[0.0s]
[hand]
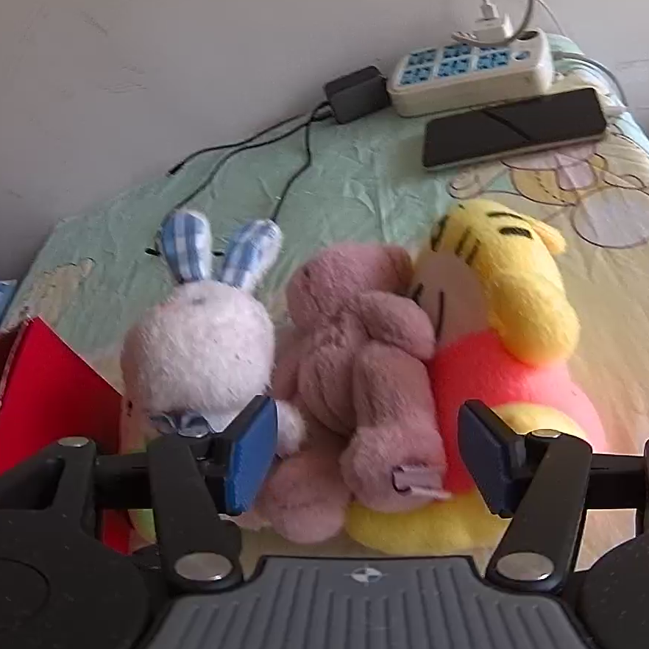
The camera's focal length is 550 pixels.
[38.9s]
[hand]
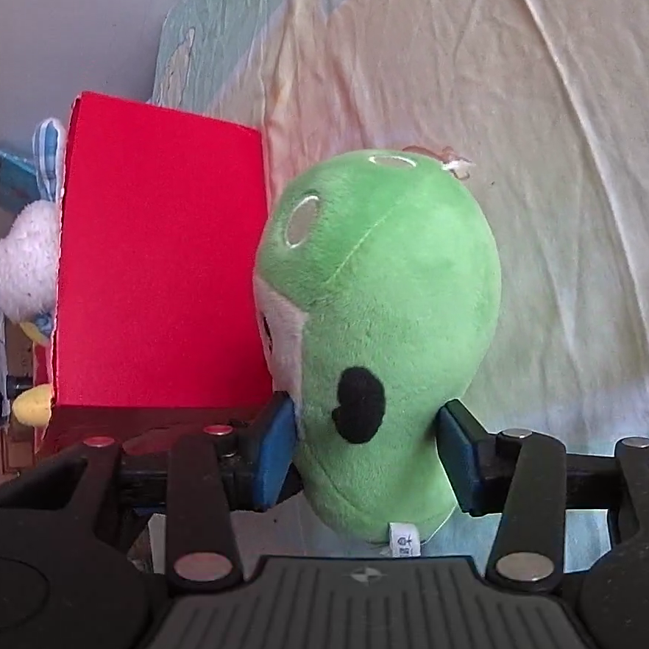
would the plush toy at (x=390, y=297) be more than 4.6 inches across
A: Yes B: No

B

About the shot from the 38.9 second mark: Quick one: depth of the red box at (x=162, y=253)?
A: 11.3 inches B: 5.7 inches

A

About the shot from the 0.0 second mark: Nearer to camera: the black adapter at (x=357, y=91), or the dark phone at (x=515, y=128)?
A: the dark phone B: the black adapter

A

